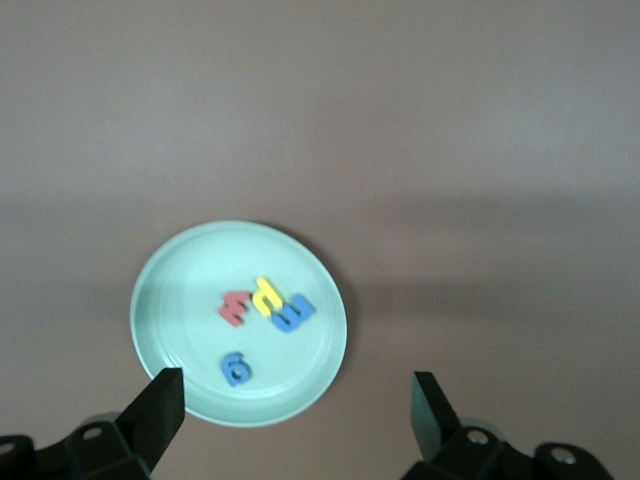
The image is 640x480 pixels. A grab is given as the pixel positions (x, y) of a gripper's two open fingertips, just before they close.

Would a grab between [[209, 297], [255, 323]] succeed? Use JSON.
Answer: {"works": true}

